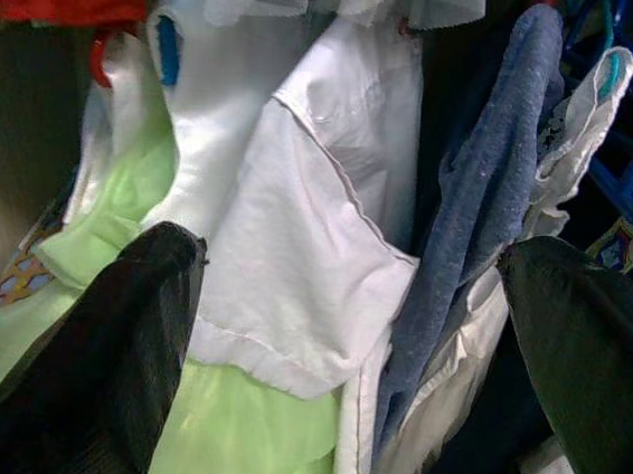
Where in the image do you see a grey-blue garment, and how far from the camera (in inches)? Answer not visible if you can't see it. column 485, row 188, 9.5 inches
